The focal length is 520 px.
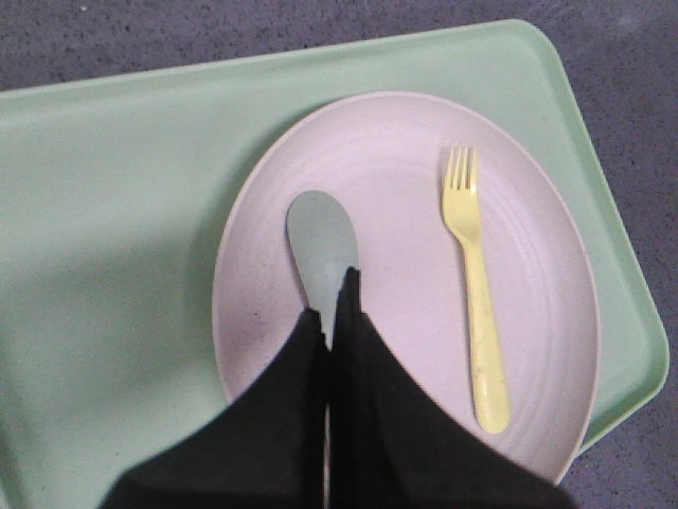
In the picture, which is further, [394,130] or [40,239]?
[394,130]

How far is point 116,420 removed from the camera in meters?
0.217

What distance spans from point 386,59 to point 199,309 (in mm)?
180

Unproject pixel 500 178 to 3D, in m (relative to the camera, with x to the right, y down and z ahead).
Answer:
(0.103, -0.033, 0.333)

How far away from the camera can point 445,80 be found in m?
0.332

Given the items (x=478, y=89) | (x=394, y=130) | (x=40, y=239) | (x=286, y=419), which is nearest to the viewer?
(x=286, y=419)

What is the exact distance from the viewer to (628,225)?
0.386 m

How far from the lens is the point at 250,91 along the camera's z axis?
0.269m

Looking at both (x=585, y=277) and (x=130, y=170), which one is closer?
(x=130, y=170)

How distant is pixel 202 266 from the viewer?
24.3 centimetres

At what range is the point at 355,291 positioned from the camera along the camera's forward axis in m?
0.123

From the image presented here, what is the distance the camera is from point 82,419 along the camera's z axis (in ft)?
0.696

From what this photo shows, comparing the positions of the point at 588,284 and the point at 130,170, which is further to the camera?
the point at 588,284

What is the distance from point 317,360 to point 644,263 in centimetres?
36.2

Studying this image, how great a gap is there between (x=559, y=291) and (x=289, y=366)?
0.915ft

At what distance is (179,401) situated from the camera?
0.228 metres

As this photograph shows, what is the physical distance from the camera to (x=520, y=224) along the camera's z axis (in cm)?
33.6

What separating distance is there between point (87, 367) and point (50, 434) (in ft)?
0.091

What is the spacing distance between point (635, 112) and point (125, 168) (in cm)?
38.2

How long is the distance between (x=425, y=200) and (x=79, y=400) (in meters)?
0.201

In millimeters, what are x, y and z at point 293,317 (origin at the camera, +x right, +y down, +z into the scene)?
(-23, 43, 256)

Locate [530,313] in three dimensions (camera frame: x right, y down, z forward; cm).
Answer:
(11.9, 5.1, 32.6)

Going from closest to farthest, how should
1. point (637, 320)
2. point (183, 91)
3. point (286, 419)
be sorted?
point (286, 419)
point (183, 91)
point (637, 320)
